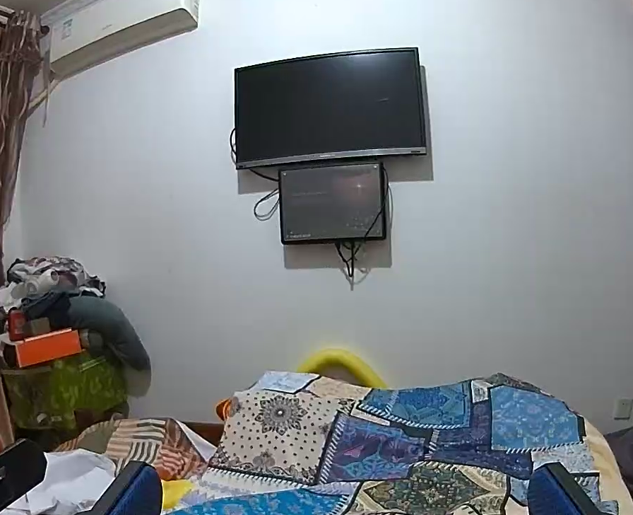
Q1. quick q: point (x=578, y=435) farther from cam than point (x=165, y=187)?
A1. No.

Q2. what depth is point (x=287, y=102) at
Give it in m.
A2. That's 1.65 meters.

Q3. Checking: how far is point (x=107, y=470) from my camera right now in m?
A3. That's 1.00 meters.

